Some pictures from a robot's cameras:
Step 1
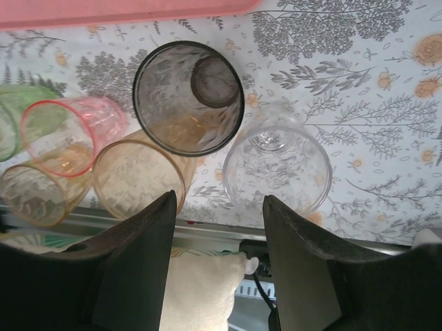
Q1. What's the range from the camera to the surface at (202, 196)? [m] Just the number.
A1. 0.386

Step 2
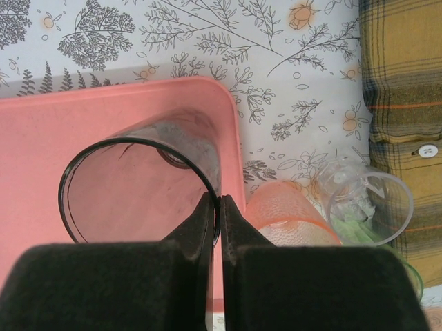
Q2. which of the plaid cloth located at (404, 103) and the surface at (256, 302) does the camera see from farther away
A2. plaid cloth located at (404, 103)

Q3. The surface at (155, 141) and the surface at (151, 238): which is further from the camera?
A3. surface at (151, 238)

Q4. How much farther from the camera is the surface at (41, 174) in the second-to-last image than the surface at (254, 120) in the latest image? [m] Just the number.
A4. 0.039

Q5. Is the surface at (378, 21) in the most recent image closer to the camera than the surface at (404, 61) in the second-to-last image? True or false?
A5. True

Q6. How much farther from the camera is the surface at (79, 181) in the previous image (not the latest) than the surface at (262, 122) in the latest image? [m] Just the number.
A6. 0.073

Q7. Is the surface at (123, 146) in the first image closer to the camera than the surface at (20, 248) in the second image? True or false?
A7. True

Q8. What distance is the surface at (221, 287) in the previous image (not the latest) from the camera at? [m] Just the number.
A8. 0.320

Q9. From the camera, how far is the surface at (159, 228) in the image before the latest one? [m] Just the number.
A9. 0.109

